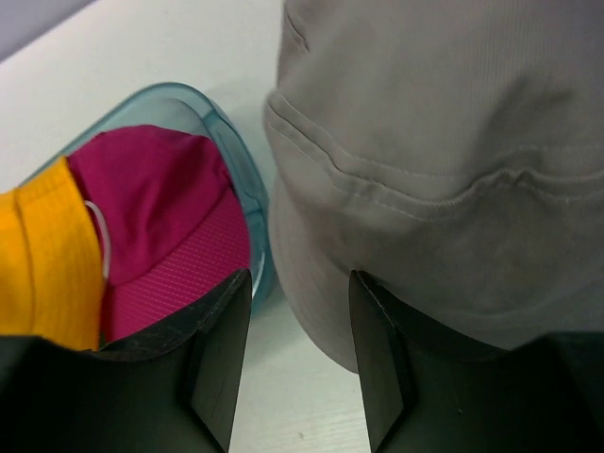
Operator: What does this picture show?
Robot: A dark two-fingered gripper is over a pale surface, with a large piece of grey fabric with stitched seams on the right and a light blue-green container holding dark pink and yellow-orange fabric items on the left.
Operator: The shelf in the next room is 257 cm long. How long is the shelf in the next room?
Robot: The shelf in the next room is 257 cm long.
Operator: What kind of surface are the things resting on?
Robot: They are resting on a plain, pale, whitish surface.
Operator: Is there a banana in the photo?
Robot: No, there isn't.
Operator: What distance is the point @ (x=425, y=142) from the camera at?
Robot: 3.8 inches.
